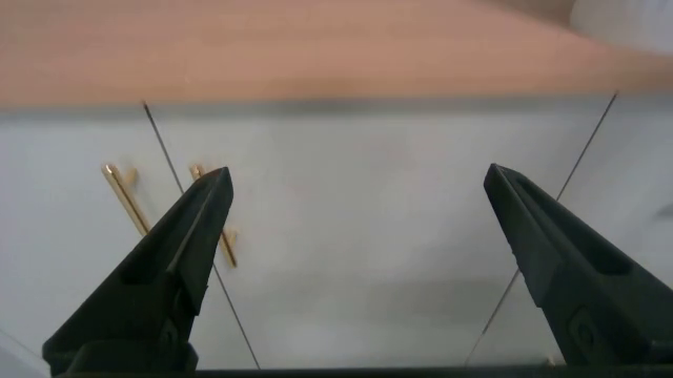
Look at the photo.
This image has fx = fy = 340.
Comparing the surface at 245,16 with the surface at 600,80, the nearer to the camera is the surface at 600,80.
The actual distance between the surface at 425,246 and the surface at 245,16 is close to 0.33 m.
The picture puts the surface at 464,332 at a depth of 0.65 m.
From the viewpoint of this photo, the surface at 187,273 is 0.09 m away.
The depth of the surface at 539,29 is 0.29 m.
